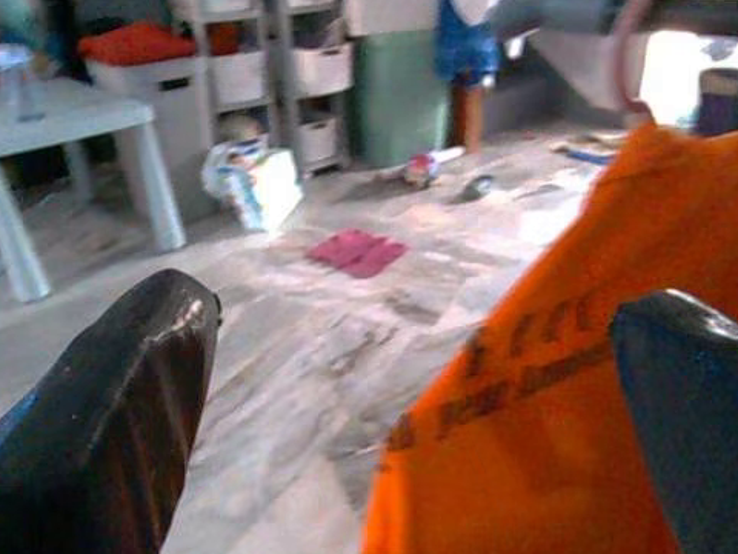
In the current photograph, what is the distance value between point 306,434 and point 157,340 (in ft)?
3.82

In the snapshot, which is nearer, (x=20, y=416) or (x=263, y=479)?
(x=20, y=416)

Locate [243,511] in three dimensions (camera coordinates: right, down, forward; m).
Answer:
(-0.212, 0.396, 1.045)

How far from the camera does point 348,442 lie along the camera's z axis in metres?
1.18

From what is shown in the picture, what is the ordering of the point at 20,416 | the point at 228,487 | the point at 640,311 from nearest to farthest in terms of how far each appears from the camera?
the point at 20,416 < the point at 640,311 < the point at 228,487

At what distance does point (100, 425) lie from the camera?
63 mm

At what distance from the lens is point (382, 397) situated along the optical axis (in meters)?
1.29

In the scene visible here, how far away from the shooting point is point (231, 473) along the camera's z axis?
1.12 meters

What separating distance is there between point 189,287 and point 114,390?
0.03 meters

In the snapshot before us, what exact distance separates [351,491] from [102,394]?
107.2cm

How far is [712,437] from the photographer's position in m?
0.07

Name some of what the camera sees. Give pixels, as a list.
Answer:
- pinkish hook [632, 28]

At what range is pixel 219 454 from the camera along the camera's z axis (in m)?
1.16

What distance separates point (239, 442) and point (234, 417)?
0.241ft

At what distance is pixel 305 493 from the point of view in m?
1.07

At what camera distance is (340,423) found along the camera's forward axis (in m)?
1.22

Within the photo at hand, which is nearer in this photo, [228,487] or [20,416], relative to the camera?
[20,416]

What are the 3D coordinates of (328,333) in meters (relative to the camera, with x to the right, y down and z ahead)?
(-0.099, 0.135, 1.497)
